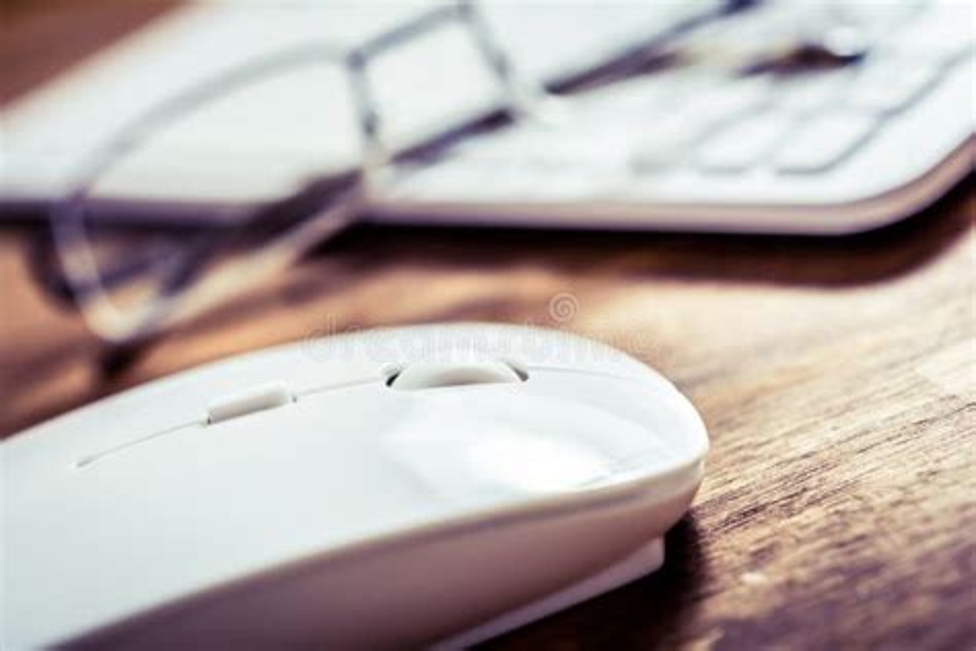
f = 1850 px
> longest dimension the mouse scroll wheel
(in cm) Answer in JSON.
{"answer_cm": 1.8}
